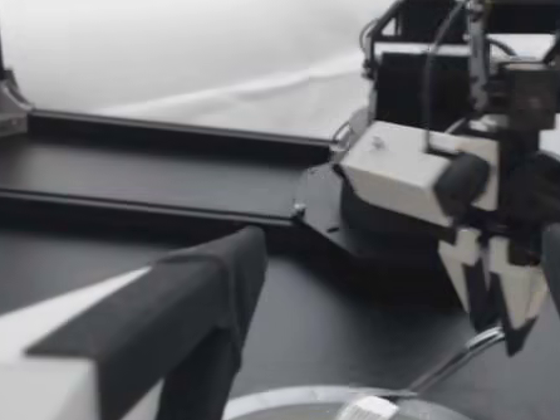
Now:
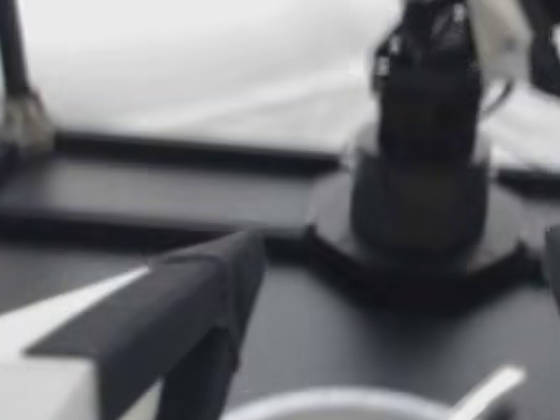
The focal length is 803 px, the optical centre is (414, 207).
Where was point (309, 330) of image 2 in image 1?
[295, 325]
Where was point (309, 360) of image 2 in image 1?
[295, 357]
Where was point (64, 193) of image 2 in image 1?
[40, 176]
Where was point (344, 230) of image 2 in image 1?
[335, 220]
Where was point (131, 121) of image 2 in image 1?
[112, 105]
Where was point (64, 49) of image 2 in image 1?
[43, 27]
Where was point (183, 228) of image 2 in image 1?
[163, 215]
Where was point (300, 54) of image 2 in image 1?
[291, 39]
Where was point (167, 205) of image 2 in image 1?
[147, 191]
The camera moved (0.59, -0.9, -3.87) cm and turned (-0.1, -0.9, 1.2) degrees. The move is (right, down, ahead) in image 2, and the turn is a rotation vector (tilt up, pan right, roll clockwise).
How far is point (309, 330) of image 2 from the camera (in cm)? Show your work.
In image 1: (295, 325)
Lens distortion: small
Without the rotation = (295, 325) rotated by (0.1, 0.9, -1.2) degrees = (310, 326)
Parallax in y = 326 - 330 = -4 px, too small to triangulate
Depth by eye ≈ 59.8 cm
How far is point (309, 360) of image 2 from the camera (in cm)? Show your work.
In image 1: (295, 357)
Lens distortion: small
Without the rotation = (295, 357) rotated by (0.1, 0.9, -1.2) degrees = (311, 358)
Parallax in x = 311 - 309 = 2 px, too small to triangulate
Depth by eye ≈ 56.6 cm
